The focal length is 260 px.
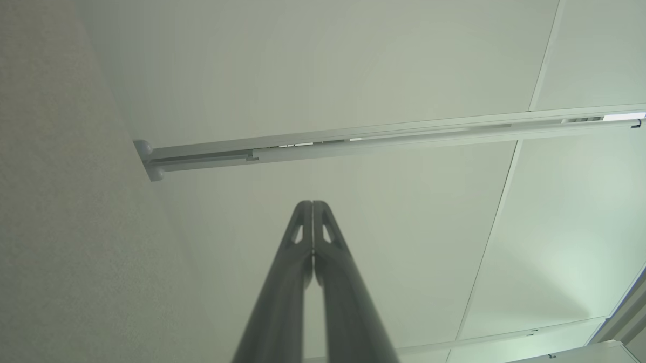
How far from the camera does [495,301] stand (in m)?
1.09

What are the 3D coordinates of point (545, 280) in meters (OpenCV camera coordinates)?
(0.920, 0.411, 1.064)

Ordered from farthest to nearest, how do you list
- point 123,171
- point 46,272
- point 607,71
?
1. point 607,71
2. point 123,171
3. point 46,272

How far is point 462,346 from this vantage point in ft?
3.97

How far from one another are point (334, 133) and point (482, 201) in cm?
54.4

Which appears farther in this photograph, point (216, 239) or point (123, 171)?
point (216, 239)

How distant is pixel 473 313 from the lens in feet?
3.64

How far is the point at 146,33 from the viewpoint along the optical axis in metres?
0.56

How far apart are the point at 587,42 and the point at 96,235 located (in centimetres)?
110.0

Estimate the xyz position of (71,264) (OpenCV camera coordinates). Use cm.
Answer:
(-25.0, 8.3, 24.5)

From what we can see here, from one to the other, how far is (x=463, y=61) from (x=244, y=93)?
54.3cm

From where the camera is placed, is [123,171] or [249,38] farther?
[249,38]

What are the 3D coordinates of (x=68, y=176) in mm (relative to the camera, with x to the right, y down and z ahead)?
(-265, -5, 260)

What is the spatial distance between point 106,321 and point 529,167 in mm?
1057

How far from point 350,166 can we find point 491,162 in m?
0.43

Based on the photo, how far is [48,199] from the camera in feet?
0.76

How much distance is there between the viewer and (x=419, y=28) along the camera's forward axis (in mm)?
614

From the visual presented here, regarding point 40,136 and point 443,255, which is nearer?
point 40,136

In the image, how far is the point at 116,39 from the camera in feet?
1.81

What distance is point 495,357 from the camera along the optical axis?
128.5 cm

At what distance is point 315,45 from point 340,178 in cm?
35.2

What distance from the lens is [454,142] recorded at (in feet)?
2.47

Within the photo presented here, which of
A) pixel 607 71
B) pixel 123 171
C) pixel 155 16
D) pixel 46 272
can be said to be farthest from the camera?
pixel 607 71
